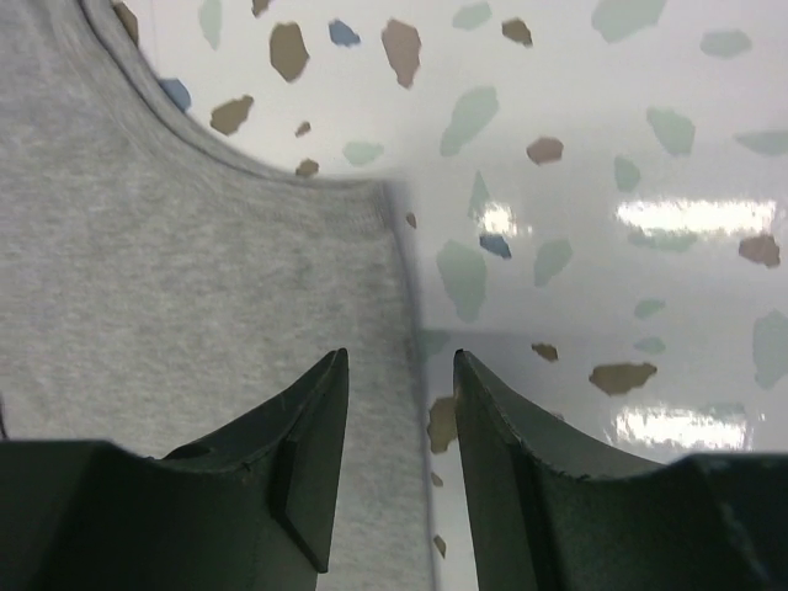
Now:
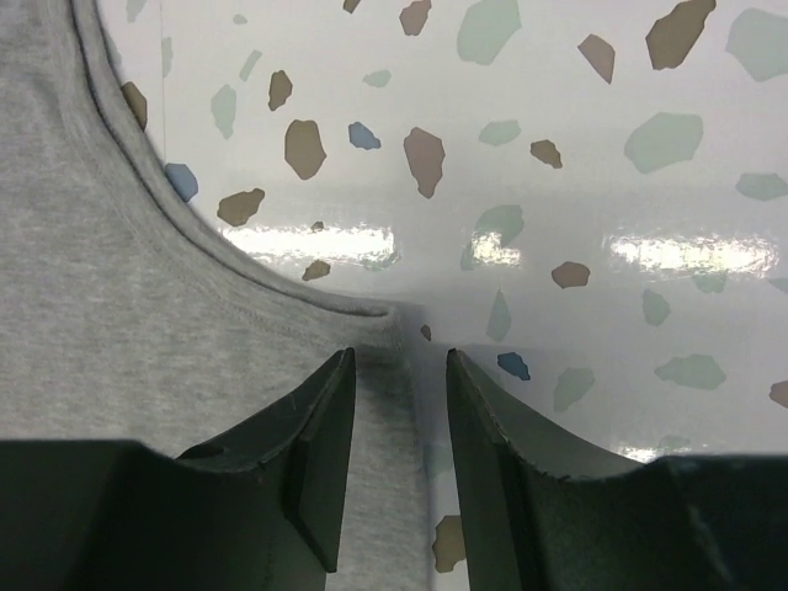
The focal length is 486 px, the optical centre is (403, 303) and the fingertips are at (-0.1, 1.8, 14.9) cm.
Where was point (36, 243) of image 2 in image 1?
[39, 158]
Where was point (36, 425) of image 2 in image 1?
[51, 337]
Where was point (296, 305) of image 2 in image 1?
[284, 189]
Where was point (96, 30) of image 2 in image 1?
out of view
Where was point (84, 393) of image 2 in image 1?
[93, 301]
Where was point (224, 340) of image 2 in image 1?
[221, 234]
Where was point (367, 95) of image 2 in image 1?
out of view
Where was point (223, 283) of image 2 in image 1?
[216, 177]
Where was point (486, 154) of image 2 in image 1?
[460, 39]
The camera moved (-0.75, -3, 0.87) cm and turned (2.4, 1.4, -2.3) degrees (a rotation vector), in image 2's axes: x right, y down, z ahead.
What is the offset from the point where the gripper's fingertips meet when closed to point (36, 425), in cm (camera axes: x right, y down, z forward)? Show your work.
In image 1: (51, 337)
Lens distortion: small
Corrected for the turn = (51, 337) rotated by (-2.4, -1.4, 2.3) degrees = (30, 344)
Disparity in y = 344 − 425 = -81 px
Pixels from centre = 344 − 303 = 41 px
Depth = (focal length × move down − pixels from centre × move ahead) ÷ disparity = (486 × (-3) − 41 × 0.87) ÷ (-81) = (-1458 − 35.67) ÷ (-81) = -1493.67 ÷ (-81) = 18.4 cm
Right of the camera ≈ -14.1 cm
Down from the camera ≈ 4.7 cm
Offset = (right, down, depth) − fingertips = (-14.1, 4.7, 18.4) − (-0.1, 1.8, 14.9) = (-14.0, 2.9, 3.5) cm
Between the fingers? no
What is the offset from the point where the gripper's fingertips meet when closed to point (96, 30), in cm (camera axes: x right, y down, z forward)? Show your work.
In image 1: out of view, so can't triangulate
Estimated depth ≈ 17.1 cm
Right of the camera ≈ -11.0 cm
Down from the camera ≈ -9.8 cm
Offset = (right, down, depth) − fingertips = (-11.0, -9.8, 17.1) − (-0.1, 1.8, 14.9) = (-10.9, -11.6, 2.2) cm
Between the fingers? no
